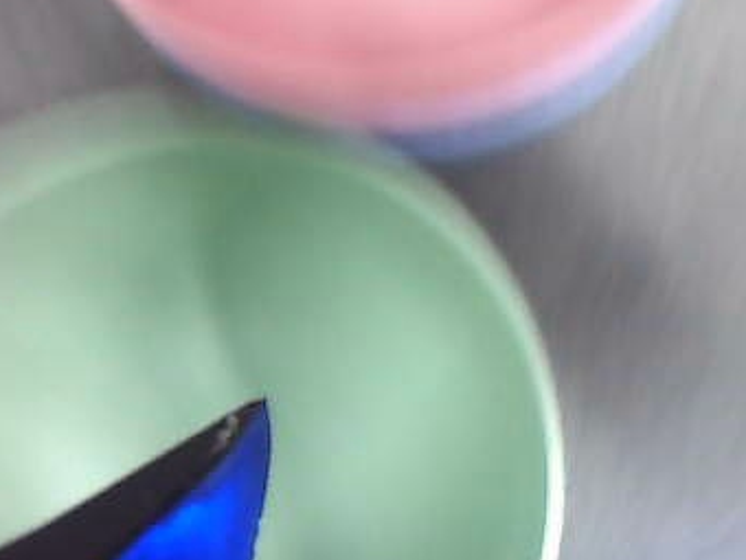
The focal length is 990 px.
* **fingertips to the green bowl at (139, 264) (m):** 0.14
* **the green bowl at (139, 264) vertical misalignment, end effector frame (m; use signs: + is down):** 0.02
